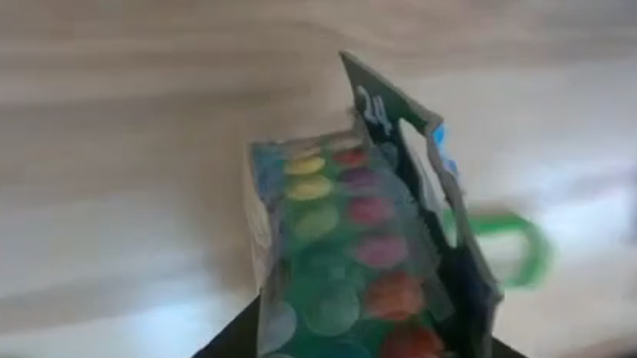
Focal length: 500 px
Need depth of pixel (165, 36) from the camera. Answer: 10.1cm from the camera.
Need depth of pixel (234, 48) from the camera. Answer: 10.8cm from the camera.
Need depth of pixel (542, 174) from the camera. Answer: 17.4cm from the camera.
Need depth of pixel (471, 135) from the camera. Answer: 15.0cm from the camera.
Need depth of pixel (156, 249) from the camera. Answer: 12.8cm from the camera.
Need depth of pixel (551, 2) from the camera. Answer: 13.5cm from the camera.
